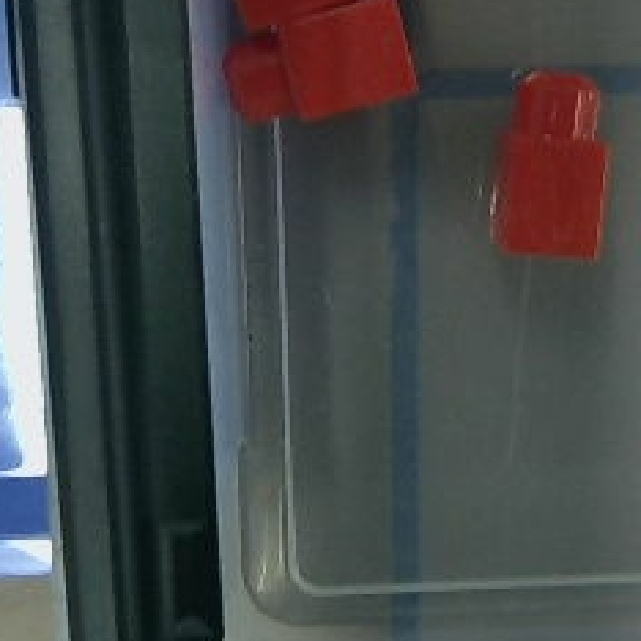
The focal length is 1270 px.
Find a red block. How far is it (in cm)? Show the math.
Position in the image: (549, 190)
Endpoints: (544, 256), (560, 76)
Size in the image = √((560 − 544)² + (256 − 76)²) = 181 px
Actual size ≈ 5.7 cm
Depth = focal length × actual size / size in the image = 1270 × 5.7 / 181 = 40.0 cm
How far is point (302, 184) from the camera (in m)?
0.430
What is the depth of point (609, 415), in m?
0.450
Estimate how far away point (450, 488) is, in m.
0.453
